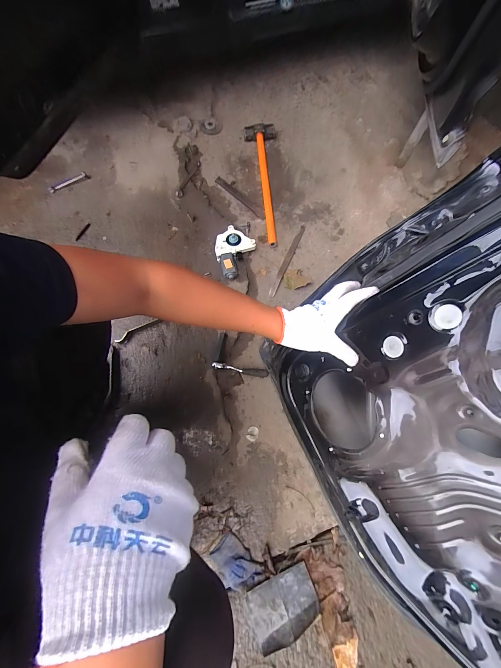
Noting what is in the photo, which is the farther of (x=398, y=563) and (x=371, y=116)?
(x=371, y=116)

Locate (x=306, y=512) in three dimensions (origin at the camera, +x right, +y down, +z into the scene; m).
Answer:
(0.130, 0.410, 0.657)

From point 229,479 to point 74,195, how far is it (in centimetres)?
98.3

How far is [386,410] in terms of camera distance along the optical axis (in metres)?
0.439

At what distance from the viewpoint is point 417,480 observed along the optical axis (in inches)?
17.80

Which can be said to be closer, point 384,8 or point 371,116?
point 384,8

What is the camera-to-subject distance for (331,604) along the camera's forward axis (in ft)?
1.960

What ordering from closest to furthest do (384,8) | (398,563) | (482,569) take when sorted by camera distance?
(482,569) < (398,563) < (384,8)

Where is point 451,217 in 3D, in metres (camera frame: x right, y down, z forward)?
(0.309, -0.179, 0.437)

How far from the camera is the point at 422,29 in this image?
0.519 metres

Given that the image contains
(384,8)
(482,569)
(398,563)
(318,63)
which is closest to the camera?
(482,569)

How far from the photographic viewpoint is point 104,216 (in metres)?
0.913

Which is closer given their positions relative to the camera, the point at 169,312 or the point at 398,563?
the point at 169,312

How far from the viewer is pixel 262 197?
35.70 inches

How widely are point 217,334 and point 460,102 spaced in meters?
0.683

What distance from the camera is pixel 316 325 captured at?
0.486m

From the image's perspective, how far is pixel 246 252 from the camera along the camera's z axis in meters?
0.859

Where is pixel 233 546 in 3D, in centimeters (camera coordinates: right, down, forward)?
(-3.7, 47.2, 63.4)

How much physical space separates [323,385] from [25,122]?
71.8cm

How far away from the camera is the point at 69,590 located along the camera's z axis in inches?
6.45

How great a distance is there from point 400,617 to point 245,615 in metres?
0.322

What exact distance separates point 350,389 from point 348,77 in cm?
101.4

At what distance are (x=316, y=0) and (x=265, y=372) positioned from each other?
90.7cm
